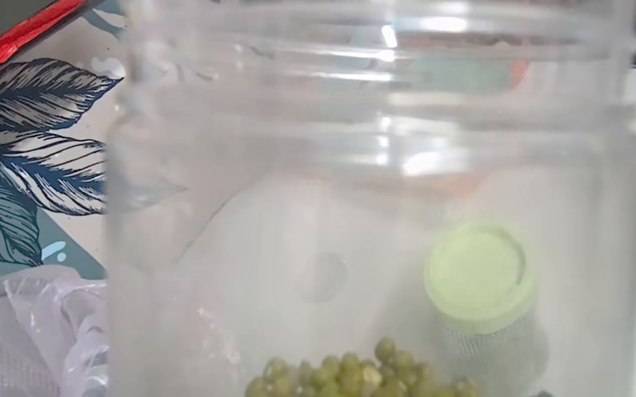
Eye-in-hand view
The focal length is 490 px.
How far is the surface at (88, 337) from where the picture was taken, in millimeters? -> 215 mm.
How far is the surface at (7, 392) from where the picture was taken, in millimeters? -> 317 mm.
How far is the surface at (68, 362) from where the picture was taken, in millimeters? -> 210 mm.
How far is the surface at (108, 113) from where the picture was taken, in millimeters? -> 651 mm.
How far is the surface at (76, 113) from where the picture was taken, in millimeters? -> 626 mm.
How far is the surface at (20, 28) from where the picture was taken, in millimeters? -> 423 mm.
